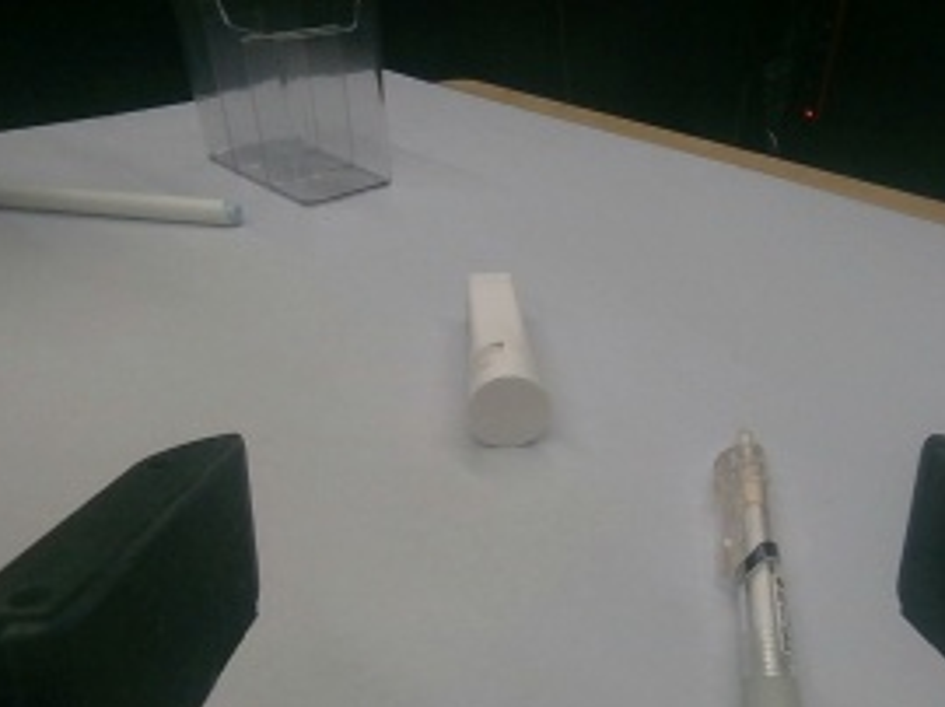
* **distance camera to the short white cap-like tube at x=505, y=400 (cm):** 23.5
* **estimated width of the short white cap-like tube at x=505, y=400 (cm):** 1.9
